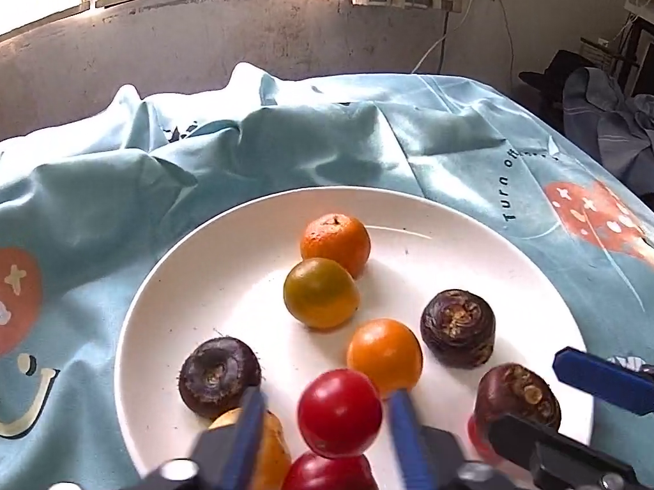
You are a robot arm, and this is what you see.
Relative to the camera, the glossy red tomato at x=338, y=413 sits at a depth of 10.8 centimeters.
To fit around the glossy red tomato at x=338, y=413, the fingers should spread 2.6 centimeters.
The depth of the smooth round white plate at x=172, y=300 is 21.4 centimeters.
